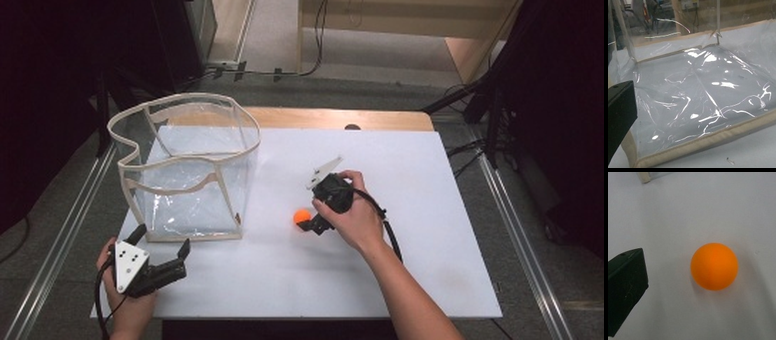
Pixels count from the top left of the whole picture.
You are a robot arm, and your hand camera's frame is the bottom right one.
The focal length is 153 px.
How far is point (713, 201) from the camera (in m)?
0.17
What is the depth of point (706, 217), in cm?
16.7
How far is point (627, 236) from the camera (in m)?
0.17
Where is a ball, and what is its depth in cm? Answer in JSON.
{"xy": [714, 266], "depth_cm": 11.5}
